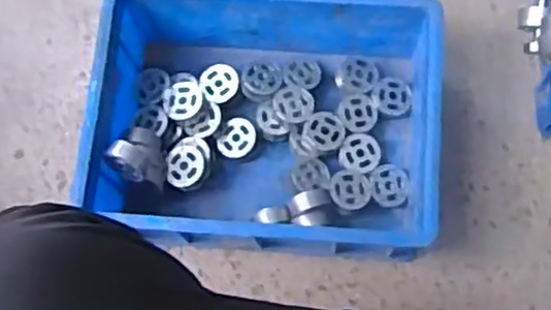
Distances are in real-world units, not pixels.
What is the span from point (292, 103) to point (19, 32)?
41.5 cm

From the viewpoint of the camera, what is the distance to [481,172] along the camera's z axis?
0.907 meters

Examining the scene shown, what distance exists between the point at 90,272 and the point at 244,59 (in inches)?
23.60

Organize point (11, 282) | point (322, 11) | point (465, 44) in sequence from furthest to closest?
point (465, 44) > point (322, 11) > point (11, 282)

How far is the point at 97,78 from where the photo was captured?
826 mm

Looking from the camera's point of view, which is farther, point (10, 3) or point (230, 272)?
point (10, 3)

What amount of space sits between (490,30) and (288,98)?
0.302 meters

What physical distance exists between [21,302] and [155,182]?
514mm

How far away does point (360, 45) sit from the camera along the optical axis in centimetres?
91.6

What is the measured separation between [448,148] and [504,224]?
123 millimetres

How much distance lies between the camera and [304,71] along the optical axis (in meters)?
0.935

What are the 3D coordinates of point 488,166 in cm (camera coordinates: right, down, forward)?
(28.1, 1.6, 90.8)

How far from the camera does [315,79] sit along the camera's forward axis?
0.933 m

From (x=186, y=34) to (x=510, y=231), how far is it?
1.608ft

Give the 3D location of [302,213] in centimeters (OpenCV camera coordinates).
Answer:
(3.4, 7.2, 85.4)

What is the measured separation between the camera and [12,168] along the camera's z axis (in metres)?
0.954

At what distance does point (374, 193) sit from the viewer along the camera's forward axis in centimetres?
87.3

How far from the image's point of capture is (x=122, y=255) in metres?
0.393

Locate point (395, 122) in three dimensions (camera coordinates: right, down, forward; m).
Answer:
(0.159, -0.043, 0.915)

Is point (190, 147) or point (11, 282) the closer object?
point (11, 282)

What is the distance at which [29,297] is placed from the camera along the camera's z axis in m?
0.355

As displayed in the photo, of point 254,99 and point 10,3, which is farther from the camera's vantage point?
point 10,3

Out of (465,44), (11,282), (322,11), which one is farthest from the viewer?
(465,44)
